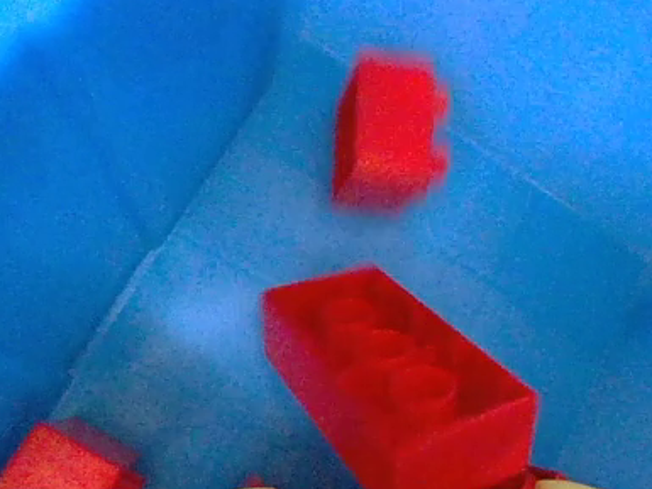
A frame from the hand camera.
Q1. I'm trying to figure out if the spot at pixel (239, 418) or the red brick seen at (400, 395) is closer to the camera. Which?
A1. red brick seen at (400, 395)

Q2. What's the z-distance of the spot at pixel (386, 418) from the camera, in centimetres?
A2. 10.1

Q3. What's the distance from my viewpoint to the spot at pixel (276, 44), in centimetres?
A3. 17.2

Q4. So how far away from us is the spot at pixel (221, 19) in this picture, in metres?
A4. 0.123

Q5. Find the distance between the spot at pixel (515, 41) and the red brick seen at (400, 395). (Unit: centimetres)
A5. 8.8

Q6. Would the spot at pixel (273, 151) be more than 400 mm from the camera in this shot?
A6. No

